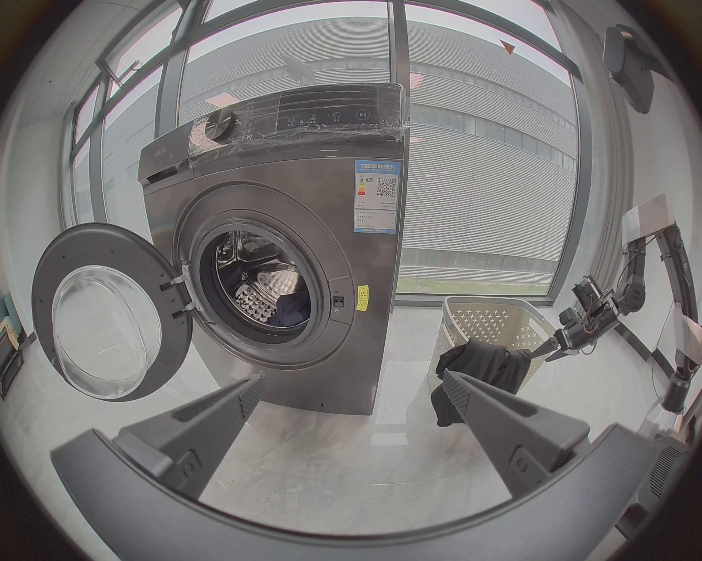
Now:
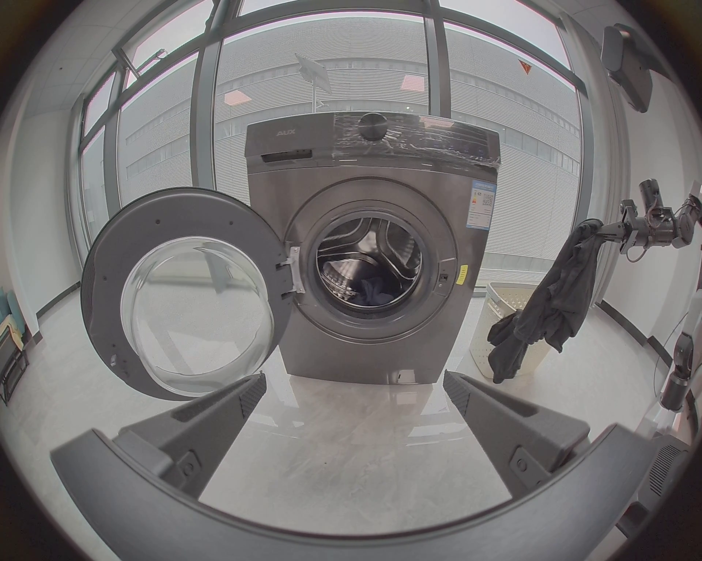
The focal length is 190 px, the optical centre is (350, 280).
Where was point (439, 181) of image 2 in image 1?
[308, 172]
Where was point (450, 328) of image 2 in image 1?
[366, 362]
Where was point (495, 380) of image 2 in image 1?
[441, 422]
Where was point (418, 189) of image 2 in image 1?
[277, 188]
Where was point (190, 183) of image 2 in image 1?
hidden
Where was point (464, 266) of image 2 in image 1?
[363, 287]
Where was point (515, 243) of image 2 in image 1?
[500, 245]
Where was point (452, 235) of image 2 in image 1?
[337, 244]
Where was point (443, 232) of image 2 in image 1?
[324, 241]
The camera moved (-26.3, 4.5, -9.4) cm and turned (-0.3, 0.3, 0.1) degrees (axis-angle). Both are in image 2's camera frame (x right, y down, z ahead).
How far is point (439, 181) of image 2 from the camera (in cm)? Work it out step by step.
Same point in image 1: (308, 172)
Lens distortion: too large to triangulate
Estimated depth ≈ 35.4 cm
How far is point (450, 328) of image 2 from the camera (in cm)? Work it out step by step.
Same point in image 1: (366, 362)
Lens distortion: too large to triangulate
Estimated depth ≈ 52.1 cm
